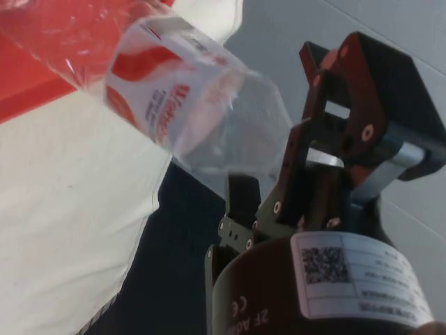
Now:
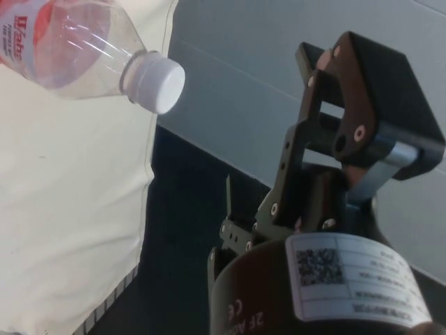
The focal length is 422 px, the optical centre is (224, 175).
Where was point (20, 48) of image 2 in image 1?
[169, 117]
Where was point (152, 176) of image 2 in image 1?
[157, 207]
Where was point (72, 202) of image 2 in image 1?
[82, 232]
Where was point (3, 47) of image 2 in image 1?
[146, 111]
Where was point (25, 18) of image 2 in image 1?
[187, 88]
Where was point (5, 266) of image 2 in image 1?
[5, 298]
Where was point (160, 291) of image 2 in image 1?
[137, 323]
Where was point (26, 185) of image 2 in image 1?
[48, 215]
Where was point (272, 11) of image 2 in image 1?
[288, 55]
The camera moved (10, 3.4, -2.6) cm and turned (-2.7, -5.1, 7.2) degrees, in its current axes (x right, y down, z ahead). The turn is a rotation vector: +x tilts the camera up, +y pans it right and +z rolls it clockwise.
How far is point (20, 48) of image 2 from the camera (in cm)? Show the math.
Match in image 1: (169, 117)
Lens distortion: small
Without the rotation = (169, 117) rotated by (2.7, 5.1, -7.2) degrees = (198, 102)
Disparity in x = 198 - 20 = 178 px
Pixels from centre = 198 - 224 = -26 px
Depth = (focal length · move right - pixels from centre · move ahead) / disparity = (422 · 10 - (-26) · (-2.6)) / 178 = (4220 - 67.6) / 178 = 4152.4 / 178 = 23.3 cm
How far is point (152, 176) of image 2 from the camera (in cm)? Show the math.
Match in image 1: (157, 207)
Lens distortion: small
Without the rotation = (157, 207) rotated by (2.7, 5.1, -7.2) degrees = (198, 193)
Disparity in x = 198 - 152 = 46 px
Pixels from centre = 198 - 224 = -26 px
Depth = (focal length · move right - pixels from centre · move ahead) / disparity = (422 · 10 - (-26) · (-2.6)) / 46 = (4220 - 67.6) / 46 = 4152.4 / 46 = 90.3 cm
